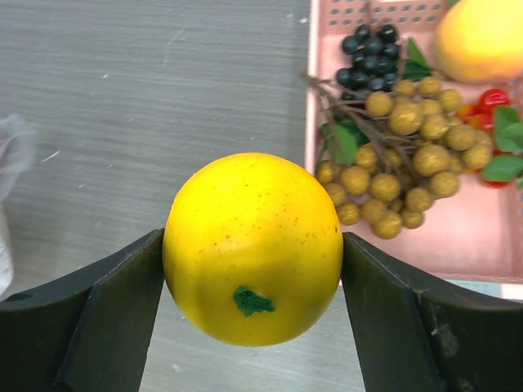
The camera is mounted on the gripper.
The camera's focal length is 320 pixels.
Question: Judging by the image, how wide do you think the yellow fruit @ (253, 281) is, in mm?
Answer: 71

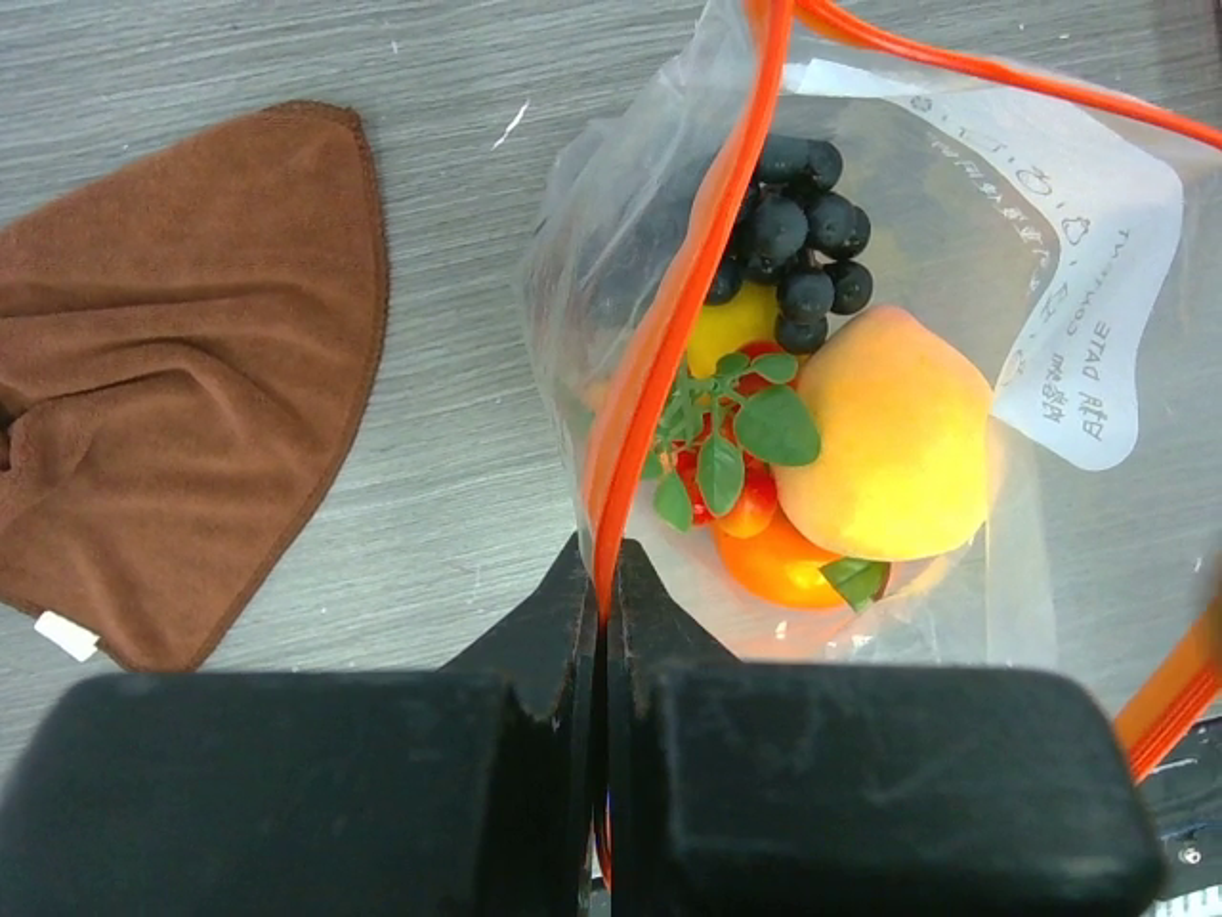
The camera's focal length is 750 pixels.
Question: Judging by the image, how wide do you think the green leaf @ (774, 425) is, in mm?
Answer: 23

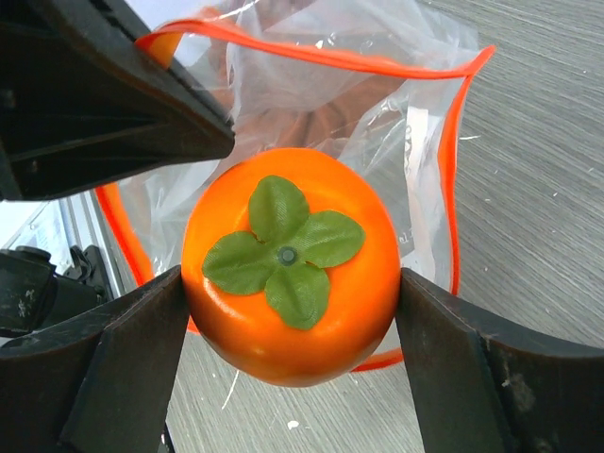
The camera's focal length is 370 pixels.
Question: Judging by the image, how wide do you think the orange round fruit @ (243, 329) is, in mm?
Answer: 74

